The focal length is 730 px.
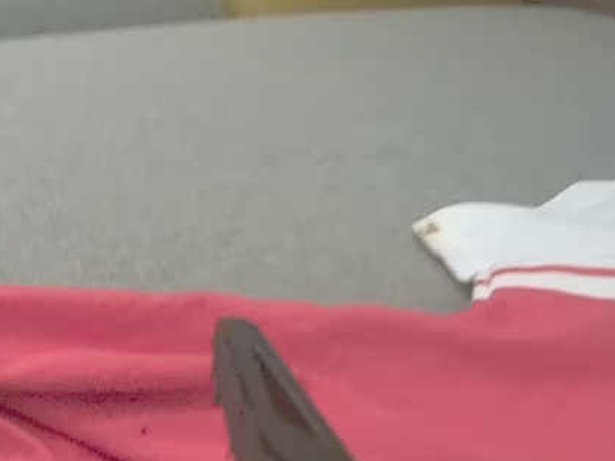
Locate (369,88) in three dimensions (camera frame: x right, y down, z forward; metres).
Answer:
(0.031, -0.077, 0.429)

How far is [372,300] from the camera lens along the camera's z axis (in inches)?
11.06

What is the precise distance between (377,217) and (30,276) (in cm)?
15.0

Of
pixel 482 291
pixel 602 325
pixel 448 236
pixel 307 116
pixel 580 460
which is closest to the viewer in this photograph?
pixel 580 460

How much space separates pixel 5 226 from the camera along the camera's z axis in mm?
251

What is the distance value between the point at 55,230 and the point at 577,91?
0.361m

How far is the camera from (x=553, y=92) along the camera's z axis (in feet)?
1.636

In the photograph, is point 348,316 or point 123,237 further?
point 123,237

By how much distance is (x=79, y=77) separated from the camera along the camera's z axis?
1.198 ft

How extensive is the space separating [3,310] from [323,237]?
0.147 metres

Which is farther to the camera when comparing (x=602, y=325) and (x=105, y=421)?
(x=602, y=325)

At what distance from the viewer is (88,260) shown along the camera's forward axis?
9.86 inches

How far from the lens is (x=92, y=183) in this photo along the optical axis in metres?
0.287

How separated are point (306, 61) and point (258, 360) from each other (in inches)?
14.44

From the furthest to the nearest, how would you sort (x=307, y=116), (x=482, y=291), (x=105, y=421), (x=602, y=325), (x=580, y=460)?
(x=307, y=116) > (x=482, y=291) > (x=602, y=325) > (x=580, y=460) > (x=105, y=421)

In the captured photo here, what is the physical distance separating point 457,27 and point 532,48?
0.166 ft

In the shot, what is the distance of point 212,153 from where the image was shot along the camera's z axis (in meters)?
0.330

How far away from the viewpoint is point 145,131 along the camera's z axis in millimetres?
332

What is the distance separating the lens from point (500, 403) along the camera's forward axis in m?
0.228

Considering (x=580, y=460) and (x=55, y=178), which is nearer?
(x=580, y=460)

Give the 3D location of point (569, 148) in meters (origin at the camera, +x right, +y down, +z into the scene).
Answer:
(0.128, -0.041, 0.433)

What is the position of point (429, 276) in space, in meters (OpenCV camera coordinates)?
(0.044, 0.018, 0.303)

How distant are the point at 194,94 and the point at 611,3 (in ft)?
1.958
